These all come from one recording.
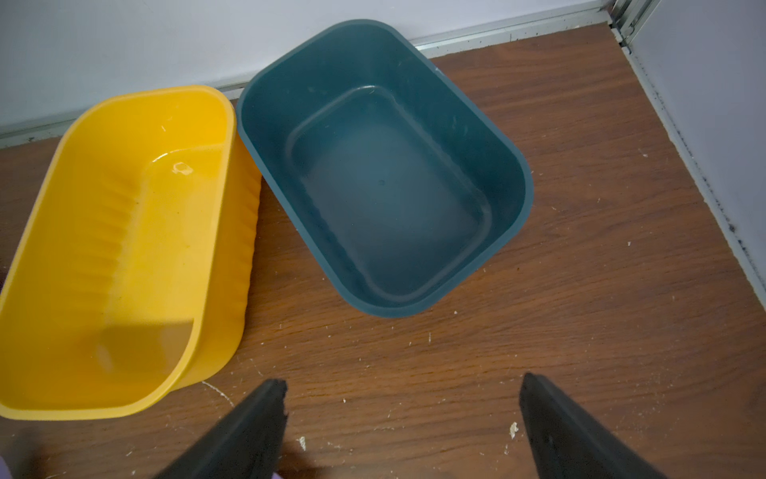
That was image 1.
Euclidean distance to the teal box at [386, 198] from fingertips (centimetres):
19.7
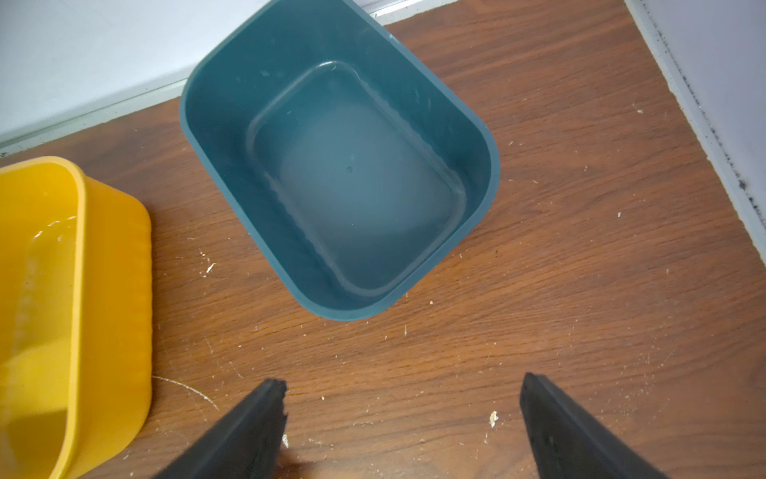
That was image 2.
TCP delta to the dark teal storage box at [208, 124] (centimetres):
16.4 left, 6.8 up and 19.0 forward
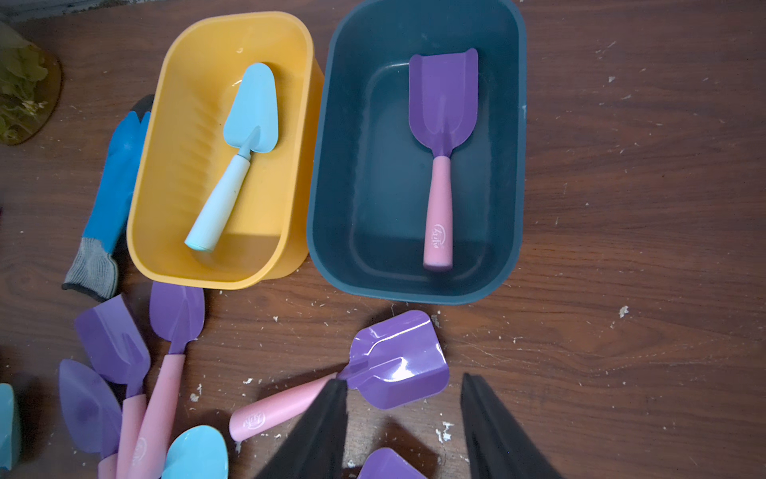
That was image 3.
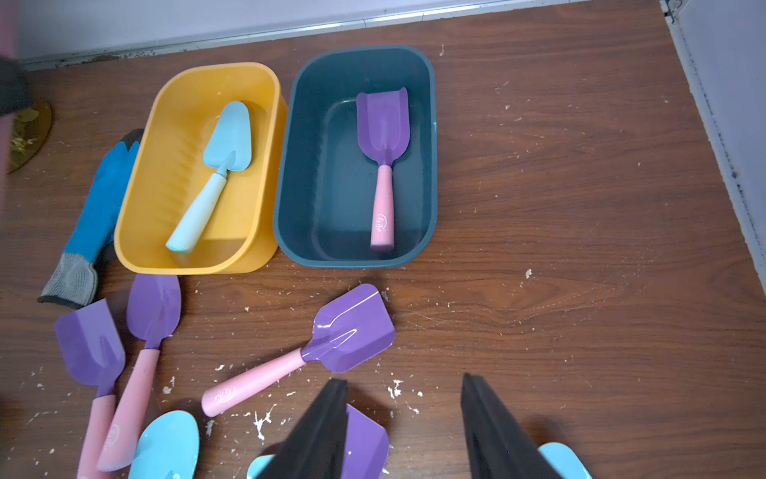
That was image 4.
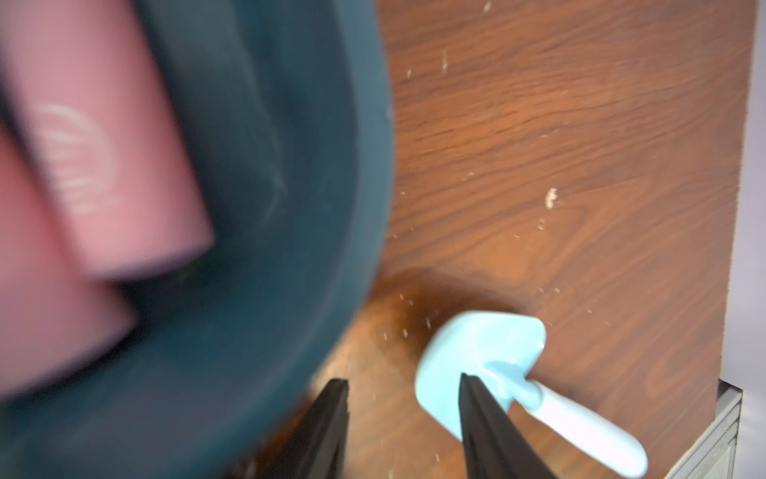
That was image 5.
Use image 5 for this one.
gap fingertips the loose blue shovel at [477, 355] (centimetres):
4.6
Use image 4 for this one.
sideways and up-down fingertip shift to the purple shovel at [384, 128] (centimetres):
1.3 left and 5.3 up
